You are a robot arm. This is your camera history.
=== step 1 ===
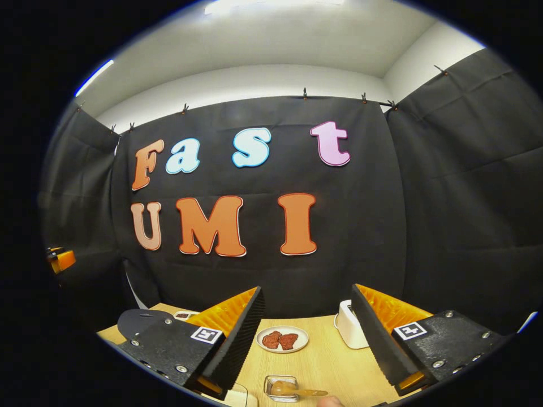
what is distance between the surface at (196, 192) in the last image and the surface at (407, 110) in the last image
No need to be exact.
126cm.
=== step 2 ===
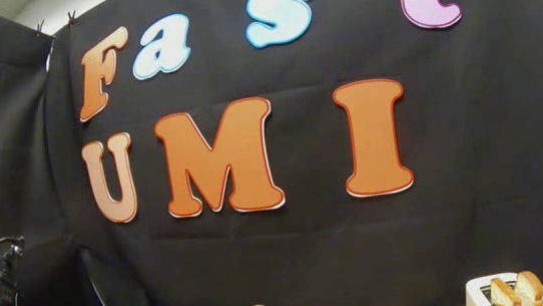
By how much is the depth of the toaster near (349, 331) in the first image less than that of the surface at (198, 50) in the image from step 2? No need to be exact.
46cm.
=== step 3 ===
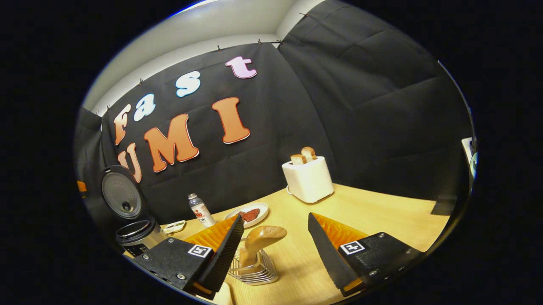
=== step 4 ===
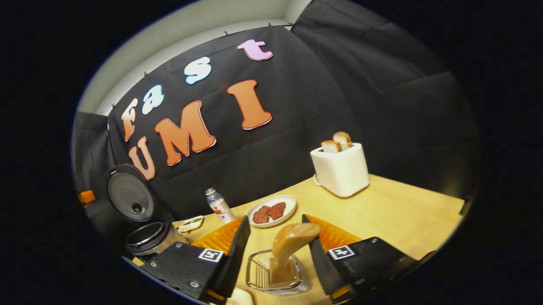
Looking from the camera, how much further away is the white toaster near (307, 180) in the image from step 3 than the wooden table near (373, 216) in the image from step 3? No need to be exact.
19cm.
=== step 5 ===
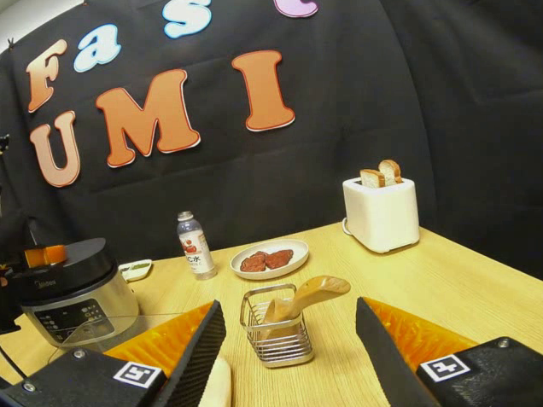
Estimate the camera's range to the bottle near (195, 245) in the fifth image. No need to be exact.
63cm.
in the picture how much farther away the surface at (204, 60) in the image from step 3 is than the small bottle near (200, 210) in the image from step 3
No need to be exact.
25cm.
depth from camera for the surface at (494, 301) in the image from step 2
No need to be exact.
37cm.
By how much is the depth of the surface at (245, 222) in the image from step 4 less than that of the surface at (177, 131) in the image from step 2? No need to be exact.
73cm.
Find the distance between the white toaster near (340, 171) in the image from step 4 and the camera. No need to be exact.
35cm.
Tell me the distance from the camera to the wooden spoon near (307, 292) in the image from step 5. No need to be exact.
26cm.
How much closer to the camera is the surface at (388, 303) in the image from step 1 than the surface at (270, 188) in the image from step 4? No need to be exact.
62cm.
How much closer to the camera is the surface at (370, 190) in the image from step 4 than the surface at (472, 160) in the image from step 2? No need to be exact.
30cm.
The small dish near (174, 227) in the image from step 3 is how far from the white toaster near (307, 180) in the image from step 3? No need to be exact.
75cm.
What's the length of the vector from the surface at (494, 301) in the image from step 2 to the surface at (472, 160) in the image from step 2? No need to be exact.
40cm.
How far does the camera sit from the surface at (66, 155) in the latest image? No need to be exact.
81cm.
